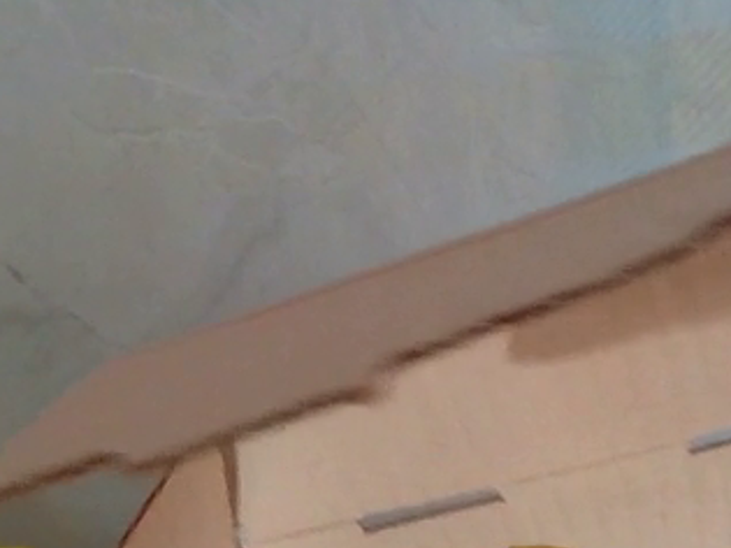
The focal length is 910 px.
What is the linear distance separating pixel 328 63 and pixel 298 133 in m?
0.019

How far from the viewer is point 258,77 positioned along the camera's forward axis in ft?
0.541

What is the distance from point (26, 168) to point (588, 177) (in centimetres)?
23.7

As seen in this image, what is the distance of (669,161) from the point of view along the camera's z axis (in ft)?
1.362

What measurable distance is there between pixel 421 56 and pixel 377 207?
4.3 centimetres

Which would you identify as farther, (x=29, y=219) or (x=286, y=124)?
(x=286, y=124)

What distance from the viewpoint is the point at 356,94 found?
194mm

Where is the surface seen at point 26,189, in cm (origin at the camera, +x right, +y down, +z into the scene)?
(-4.6, -1.2, 12.0)

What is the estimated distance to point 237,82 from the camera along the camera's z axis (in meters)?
0.159

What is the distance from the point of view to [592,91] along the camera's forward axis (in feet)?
1.079

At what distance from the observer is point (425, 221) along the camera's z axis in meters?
0.219

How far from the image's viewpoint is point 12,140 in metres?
0.118

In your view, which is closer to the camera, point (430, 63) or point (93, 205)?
point (93, 205)

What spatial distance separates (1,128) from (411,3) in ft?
0.405

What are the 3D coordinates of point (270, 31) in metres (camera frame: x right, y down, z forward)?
(-0.018, -0.045, 0.168)

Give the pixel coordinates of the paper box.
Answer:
[462,435]

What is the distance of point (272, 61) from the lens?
168 mm

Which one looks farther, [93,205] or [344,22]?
[344,22]
